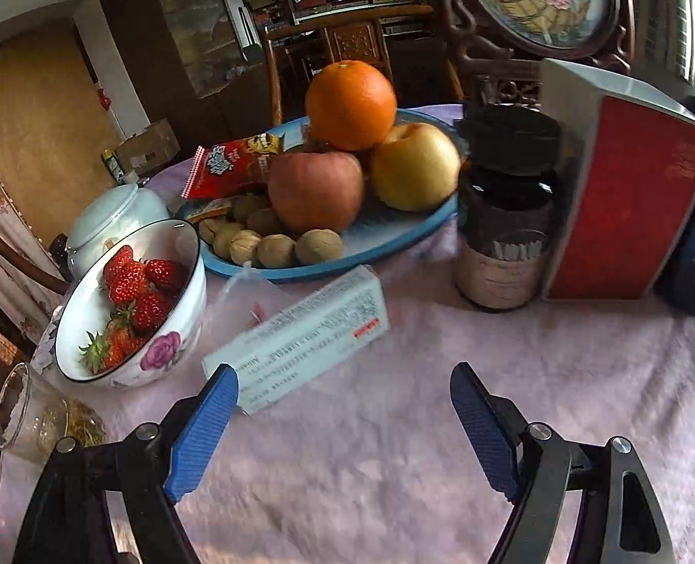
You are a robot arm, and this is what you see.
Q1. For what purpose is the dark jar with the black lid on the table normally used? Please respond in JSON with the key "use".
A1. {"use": "storing contents in a closed container"}

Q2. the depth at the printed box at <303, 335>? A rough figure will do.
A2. The depth is 16 cm.

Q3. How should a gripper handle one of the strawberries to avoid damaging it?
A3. Gently, with very light pressure.

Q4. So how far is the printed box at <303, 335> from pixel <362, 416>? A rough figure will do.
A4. Estimated: 6 cm.

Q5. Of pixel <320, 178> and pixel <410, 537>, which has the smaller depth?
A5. Pixel <410, 537>, it seems.

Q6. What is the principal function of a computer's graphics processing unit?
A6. It performs the many parallel calculations needed to render images and video.

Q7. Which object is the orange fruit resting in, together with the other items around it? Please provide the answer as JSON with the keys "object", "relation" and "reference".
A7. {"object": "orange fruit", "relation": "in", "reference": "blue plate"}

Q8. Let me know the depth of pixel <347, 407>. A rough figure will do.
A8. Around 17 cm.

